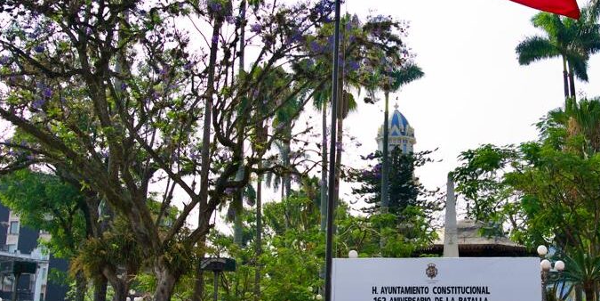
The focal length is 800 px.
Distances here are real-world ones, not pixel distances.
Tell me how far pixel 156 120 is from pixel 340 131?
21.8 ft

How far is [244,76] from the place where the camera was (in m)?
24.3

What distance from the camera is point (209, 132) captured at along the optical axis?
90.7ft

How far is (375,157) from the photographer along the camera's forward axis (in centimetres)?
2946

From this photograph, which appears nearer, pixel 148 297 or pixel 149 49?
pixel 149 49

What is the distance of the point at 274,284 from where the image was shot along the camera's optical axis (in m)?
34.2

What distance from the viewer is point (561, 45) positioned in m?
41.7

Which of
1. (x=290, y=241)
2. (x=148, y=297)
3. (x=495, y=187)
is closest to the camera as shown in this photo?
(x=495, y=187)

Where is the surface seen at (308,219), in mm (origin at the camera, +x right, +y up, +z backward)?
(493, -3922, -45820)

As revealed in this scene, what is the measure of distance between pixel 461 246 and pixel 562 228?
1306cm

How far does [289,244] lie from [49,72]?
16903 millimetres

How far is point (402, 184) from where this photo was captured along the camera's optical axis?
5526 centimetres

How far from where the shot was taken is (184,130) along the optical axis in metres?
24.0

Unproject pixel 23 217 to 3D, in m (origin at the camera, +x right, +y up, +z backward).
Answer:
(-13.80, -3.37, -42.22)

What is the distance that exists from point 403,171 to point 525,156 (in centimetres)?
3060

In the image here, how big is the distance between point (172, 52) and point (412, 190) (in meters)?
33.9

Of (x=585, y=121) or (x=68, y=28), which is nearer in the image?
(x=68, y=28)

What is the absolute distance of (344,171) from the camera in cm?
2462

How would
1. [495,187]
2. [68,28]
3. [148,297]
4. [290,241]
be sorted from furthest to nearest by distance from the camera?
[148,297]
[290,241]
[495,187]
[68,28]

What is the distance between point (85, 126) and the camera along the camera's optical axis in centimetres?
2770

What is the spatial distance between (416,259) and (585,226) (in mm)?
9389

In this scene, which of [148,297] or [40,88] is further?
[148,297]

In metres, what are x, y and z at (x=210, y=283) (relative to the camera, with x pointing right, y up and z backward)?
(-5.05, -7.59, -46.69)
